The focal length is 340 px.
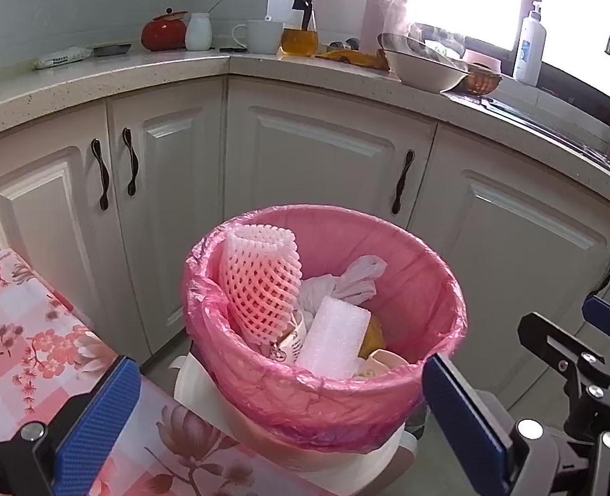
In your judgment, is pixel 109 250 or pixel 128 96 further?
pixel 109 250

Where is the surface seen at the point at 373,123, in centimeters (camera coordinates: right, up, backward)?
(12.6, 22.4, -58.3)

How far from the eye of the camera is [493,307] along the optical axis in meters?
0.619

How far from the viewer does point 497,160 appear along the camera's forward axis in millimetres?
497

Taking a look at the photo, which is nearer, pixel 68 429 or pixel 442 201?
pixel 68 429

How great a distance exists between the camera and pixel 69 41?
2.334 feet

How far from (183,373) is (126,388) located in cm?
37.8

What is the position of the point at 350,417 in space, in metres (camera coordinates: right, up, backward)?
(0.035, -0.121, -0.225)

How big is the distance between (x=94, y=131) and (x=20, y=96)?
0.530 feet

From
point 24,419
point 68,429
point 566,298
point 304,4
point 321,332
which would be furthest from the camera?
point 304,4

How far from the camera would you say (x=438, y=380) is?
94mm

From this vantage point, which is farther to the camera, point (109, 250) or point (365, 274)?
point (109, 250)

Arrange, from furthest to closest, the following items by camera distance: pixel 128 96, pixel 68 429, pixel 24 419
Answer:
pixel 128 96 → pixel 24 419 → pixel 68 429

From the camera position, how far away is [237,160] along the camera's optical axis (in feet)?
2.518

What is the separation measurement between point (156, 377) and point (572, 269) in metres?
1.010

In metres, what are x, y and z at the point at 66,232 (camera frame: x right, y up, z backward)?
(-0.390, 0.030, -0.466)

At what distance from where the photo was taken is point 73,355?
25.1cm

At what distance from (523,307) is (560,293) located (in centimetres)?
8.7

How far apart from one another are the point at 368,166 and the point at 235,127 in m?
0.314

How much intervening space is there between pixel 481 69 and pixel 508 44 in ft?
1.246

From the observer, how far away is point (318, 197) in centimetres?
71.2

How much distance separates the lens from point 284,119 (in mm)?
669

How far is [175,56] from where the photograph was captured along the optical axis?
59.2 cm
